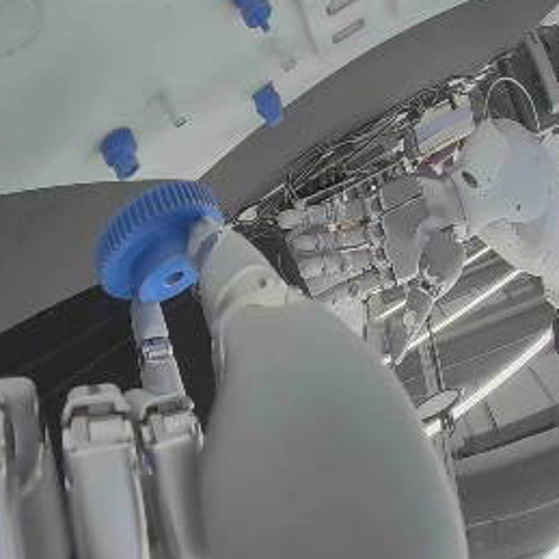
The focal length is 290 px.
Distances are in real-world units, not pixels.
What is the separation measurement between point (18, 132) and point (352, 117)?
476 mm

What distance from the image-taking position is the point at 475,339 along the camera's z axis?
4.28 m

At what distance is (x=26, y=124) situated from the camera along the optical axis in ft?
0.32

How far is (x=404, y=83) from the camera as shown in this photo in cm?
41.9

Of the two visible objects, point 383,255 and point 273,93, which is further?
point 383,255

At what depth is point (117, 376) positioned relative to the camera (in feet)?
2.23

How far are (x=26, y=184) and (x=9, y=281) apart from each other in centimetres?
13.7

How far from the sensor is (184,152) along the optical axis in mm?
244

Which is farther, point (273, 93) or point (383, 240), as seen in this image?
point (383, 240)

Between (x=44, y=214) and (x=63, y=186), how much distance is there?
2.9cm

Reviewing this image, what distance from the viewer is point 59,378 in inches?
21.89

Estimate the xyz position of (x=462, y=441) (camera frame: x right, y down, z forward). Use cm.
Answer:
(256.2, 160.6, 330.0)

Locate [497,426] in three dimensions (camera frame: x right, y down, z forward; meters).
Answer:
(2.955, 1.366, 3.093)

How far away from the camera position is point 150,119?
17.0 centimetres

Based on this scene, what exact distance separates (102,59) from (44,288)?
28.3cm

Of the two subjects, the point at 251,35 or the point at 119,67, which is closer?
the point at 119,67

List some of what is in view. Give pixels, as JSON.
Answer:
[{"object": "gear", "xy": [158, 238]}]

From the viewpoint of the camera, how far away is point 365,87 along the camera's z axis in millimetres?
359
